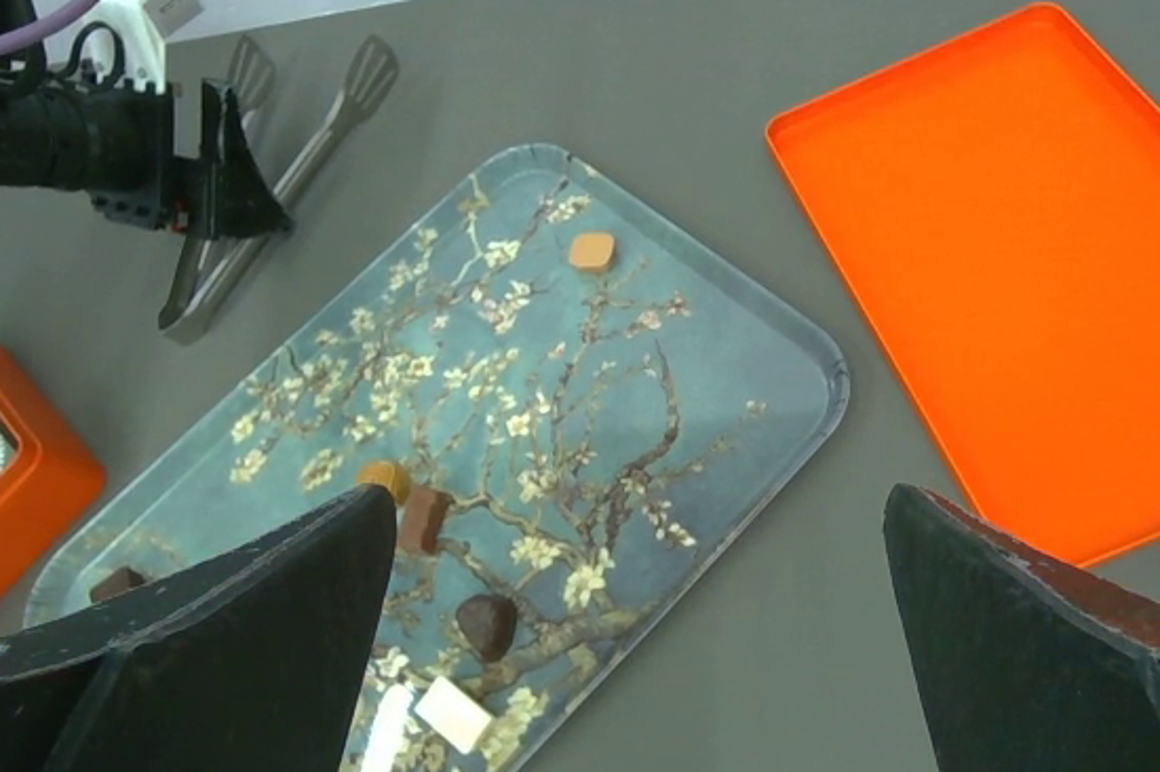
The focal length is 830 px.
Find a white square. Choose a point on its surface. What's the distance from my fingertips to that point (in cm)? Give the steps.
Where the fingertips would meet: pixel (637, 501), depth ≈ 14.9 cm
White square: pixel (450, 709), depth ≈ 40.5 cm
Ahead = object depth - fingertip depth = 40.5 - 14.9 = 25.6 cm
Right of the fingertips ≈ -9.9 cm
Down from the fingertips ≈ 13.8 cm
Straight-line distance = √(ahead² + right² + down²) = √(25.6² + (-9.9)² + 13.8²) = 30.7 cm
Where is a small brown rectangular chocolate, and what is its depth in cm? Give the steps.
Position in the image: (427, 509)
Opposite edges: (412, 551), (431, 491)
Apparent size = √((431 - 412)² + (551 - 491)²) = 63 px
Actual size ≈ 3.4 cm
Distance = focal length × actual size / apparent size = 830 × 3.4 / 63 = 44.8 cm
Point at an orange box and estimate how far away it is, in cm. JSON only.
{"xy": [51, 481], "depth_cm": 51.4}
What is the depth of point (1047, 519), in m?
0.397
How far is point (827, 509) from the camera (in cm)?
42.4
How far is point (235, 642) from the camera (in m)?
0.092
